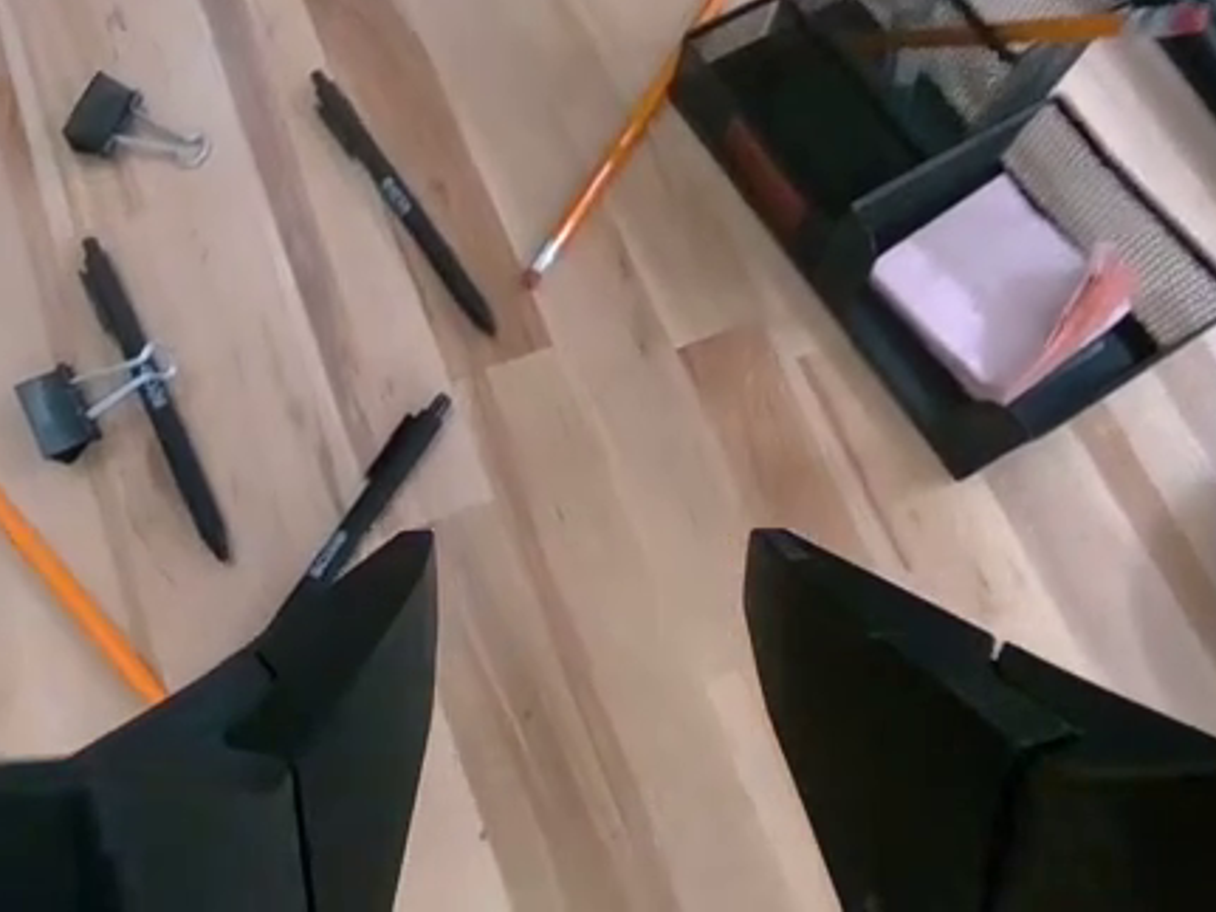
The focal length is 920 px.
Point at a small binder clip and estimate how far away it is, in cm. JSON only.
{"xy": [60, 413], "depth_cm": 33.3}
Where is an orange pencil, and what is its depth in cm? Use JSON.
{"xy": [650, 105], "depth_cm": 39.2}
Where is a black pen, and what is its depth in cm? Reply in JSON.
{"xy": [337, 108], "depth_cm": 38.5}
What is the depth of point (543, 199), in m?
0.381
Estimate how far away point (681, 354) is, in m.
0.360
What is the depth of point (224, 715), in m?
0.063
